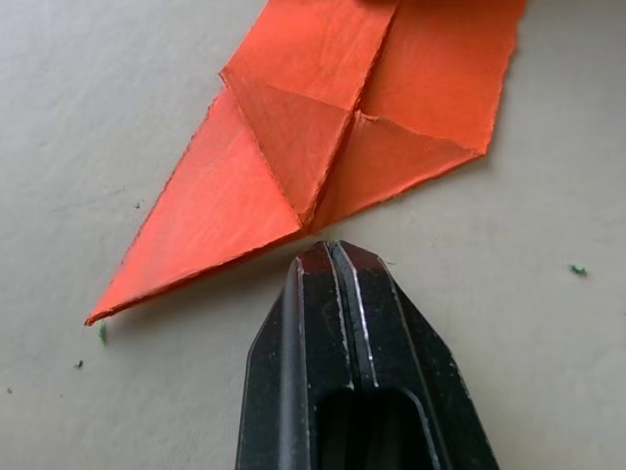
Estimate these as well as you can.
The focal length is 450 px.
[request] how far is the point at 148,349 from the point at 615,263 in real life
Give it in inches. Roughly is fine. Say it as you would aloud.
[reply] four inches
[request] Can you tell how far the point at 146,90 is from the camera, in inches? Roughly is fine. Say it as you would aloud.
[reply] five inches
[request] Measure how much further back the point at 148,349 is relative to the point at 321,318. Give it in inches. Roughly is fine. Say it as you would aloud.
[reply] one inch
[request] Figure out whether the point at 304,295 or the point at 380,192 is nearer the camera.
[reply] the point at 304,295
